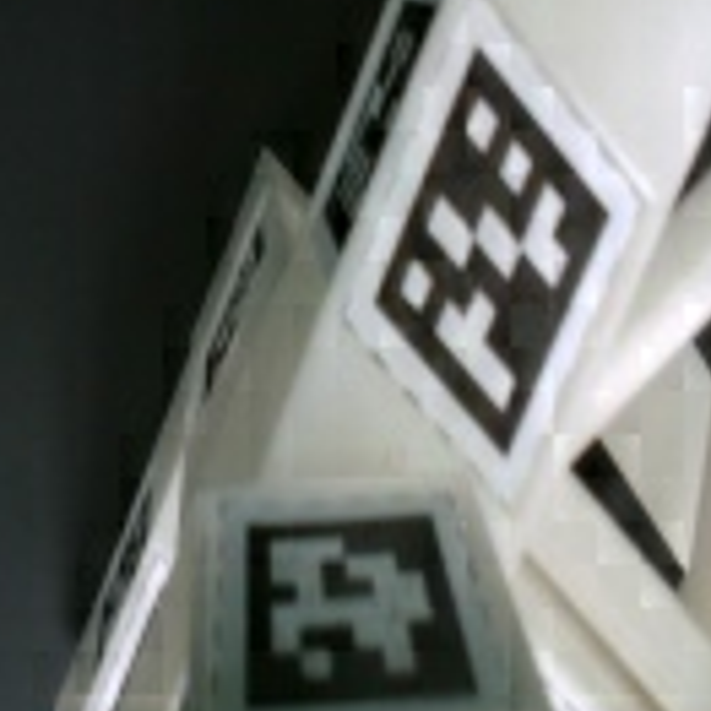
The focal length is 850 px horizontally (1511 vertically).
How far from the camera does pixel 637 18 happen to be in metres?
0.106

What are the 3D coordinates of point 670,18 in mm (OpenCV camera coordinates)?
(38, -23, 106)

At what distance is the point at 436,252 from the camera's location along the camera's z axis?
0.105 metres

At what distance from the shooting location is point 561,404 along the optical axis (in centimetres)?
11.0

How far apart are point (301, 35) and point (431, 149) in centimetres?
9.8

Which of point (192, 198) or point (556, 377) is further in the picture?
point (192, 198)

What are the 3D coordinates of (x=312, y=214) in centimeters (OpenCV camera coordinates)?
(-0.7, -1.2, 12.9)

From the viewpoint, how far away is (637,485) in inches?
7.33

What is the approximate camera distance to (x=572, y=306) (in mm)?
109

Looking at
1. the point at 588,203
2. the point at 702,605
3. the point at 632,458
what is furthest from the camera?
the point at 632,458

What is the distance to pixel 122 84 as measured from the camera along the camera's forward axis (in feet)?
0.631

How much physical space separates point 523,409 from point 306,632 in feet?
0.142

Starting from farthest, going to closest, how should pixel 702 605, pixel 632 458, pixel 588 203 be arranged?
pixel 632 458
pixel 702 605
pixel 588 203

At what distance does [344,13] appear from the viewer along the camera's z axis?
196 millimetres

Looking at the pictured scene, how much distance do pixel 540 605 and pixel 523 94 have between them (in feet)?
0.134

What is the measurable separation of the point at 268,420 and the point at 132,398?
10.4 centimetres

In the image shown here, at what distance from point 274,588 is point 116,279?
0.432ft

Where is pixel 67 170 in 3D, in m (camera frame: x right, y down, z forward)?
(-0.066, -0.024, 0.194)

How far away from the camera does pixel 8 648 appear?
0.696ft

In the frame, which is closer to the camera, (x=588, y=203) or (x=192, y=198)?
(x=588, y=203)

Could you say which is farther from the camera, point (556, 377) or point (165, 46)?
point (165, 46)

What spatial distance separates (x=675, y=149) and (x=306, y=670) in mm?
63

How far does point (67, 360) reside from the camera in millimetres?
202
